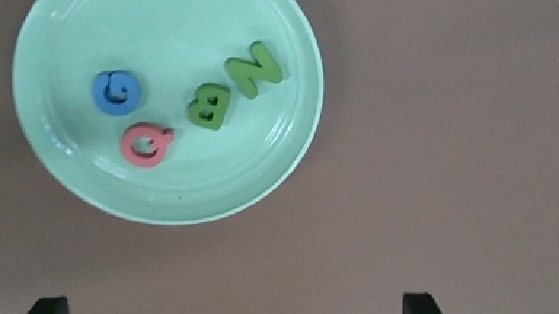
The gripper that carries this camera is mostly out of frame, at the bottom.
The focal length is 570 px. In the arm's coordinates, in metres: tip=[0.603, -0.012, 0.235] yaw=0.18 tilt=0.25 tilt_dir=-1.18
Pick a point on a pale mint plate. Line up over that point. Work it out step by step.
Pale mint plate: pixel (159, 9)
Spot straight below the gripper: (235, 67)
Offset right in the image: about -0.048 m
Offset up in the image: about 0.040 m
Image right, in the arm's axes = (cos(yaw), sin(yaw)) = (cos(0.18), sin(0.18)) = (0.984, 0.179)
Image up, in the arm's axes = (-sin(yaw), cos(yaw)) = (-0.179, 0.984)
Move = offset right * image right + offset up * image up = -0.048 * (0.984, 0.179) + 0.040 * (-0.179, 0.984) = (-0.054, 0.031) m
New position = tip + move = (0.603, -0.012) + (-0.054, 0.031) = (0.549, 0.019) m
Length of the move = sqrt((-0.054)^2 + 0.031^2) = 0.062 m
Lined up already (within 0.02 m)? 0.062 >= 0.02, so no
